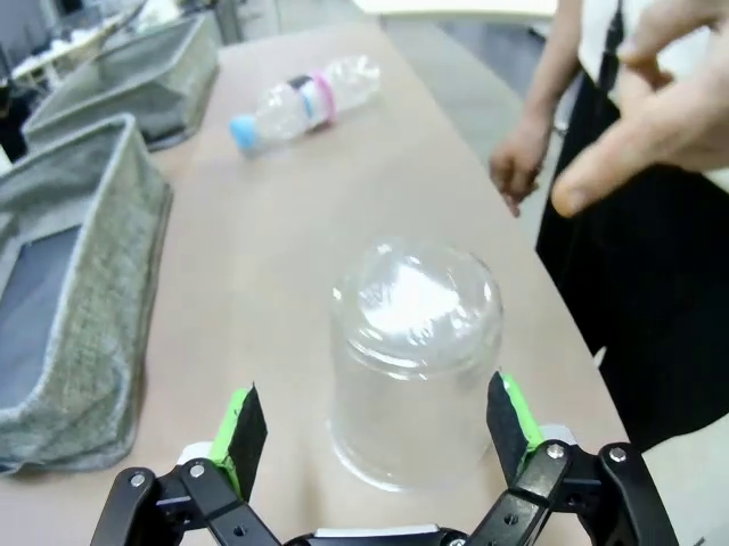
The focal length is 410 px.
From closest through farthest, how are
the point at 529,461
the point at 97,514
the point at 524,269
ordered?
the point at 529,461 → the point at 97,514 → the point at 524,269

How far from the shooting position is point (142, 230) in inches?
11.31

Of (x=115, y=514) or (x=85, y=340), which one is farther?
(x=85, y=340)

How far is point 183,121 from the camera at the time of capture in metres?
0.42

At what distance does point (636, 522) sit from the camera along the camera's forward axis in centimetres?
6.2

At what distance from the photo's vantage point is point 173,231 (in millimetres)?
329

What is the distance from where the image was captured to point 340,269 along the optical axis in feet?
0.94

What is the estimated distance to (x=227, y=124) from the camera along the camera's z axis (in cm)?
44.7

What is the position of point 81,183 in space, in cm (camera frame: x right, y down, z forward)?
(-28.3, -10.2, 34.7)

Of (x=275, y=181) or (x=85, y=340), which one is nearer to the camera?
(x=85, y=340)

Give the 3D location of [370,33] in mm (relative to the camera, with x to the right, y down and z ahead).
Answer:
(17, -432, 630)

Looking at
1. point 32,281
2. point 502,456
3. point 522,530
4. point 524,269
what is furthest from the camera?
point 32,281

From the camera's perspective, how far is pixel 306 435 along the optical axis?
0.21 m

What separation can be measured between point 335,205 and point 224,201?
10.1cm

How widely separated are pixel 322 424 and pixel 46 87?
244.0 centimetres

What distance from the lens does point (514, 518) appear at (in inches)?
2.80

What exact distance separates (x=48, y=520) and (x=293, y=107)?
399mm

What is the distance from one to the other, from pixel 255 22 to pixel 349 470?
3104 mm

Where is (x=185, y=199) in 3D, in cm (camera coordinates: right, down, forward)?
(-16.3, -7.8, 35.8)

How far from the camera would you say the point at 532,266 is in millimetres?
271

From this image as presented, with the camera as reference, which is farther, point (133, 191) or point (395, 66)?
point (395, 66)

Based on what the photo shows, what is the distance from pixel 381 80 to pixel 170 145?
270mm
